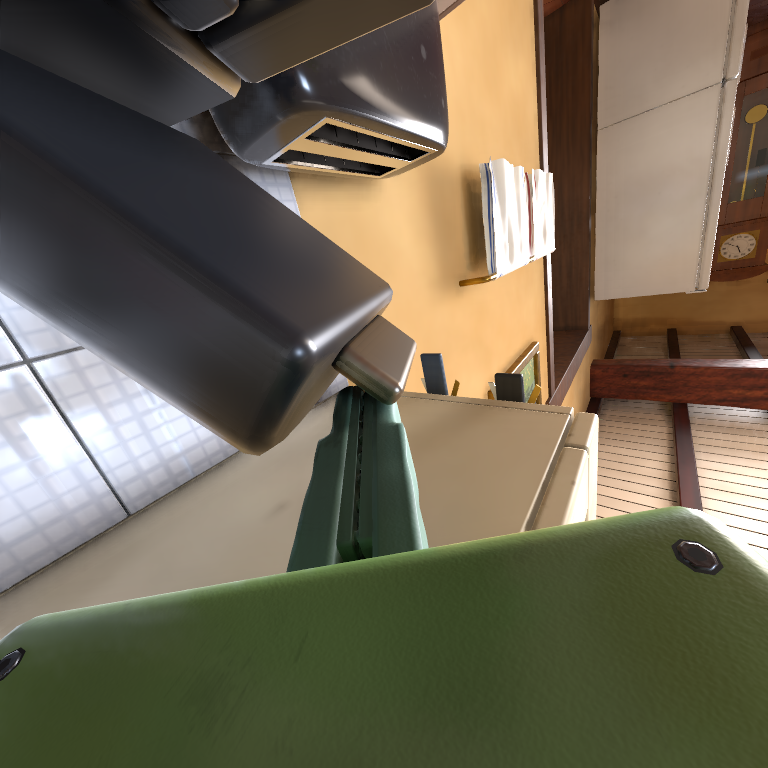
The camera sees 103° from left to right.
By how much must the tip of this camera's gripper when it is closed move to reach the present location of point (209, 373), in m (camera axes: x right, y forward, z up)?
(-0.034, -0.075, 0.003)

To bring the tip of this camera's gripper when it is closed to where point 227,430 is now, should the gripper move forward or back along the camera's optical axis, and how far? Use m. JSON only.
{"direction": "back", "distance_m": 0.063}

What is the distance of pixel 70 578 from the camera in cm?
23.9

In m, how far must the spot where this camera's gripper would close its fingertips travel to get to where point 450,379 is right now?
0.67

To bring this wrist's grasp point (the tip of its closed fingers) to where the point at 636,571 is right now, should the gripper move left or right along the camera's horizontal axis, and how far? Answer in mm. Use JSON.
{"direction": "right", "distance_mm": 37}

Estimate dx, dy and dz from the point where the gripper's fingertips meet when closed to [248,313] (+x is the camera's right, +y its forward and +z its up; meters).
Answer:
(-0.021, -0.083, 0.015)

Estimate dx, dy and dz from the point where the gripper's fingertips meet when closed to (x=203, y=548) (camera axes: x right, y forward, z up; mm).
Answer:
(-133, 90, -127)

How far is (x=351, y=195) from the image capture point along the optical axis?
1.631 ft

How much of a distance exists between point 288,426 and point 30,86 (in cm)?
11.3

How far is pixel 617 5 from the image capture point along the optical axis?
6.071 ft

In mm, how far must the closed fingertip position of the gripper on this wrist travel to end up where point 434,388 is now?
290

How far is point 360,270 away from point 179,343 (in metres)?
0.10

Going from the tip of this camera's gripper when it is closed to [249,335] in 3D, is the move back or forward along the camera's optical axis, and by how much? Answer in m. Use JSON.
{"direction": "back", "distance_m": 0.082}

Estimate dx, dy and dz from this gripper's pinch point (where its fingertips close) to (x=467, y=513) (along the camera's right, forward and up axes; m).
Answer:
(0.064, 0.065, -0.089)

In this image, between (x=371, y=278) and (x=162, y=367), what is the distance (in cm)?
10.3

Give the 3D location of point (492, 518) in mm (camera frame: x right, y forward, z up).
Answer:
(72, 202, -89)

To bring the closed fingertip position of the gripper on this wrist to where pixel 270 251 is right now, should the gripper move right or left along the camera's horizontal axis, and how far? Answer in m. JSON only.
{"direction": "left", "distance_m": 0.028}

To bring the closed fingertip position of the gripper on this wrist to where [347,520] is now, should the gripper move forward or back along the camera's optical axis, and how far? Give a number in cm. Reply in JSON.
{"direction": "back", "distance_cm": 7.8}

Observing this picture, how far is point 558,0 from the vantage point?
1816 millimetres

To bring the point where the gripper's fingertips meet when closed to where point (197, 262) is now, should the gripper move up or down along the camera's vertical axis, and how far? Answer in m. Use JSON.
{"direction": "up", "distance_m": 0.026}
